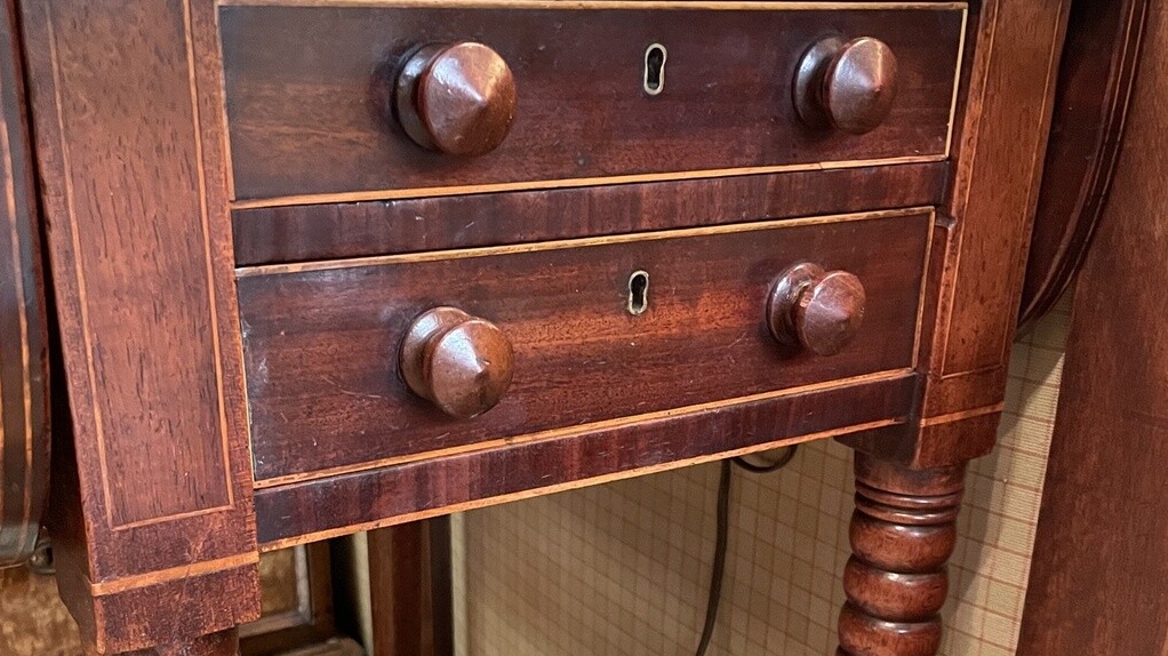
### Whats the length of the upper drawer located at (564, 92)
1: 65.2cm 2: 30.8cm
2

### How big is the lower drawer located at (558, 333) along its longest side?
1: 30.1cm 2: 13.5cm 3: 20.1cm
1

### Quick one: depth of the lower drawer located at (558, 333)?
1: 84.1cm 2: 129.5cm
1

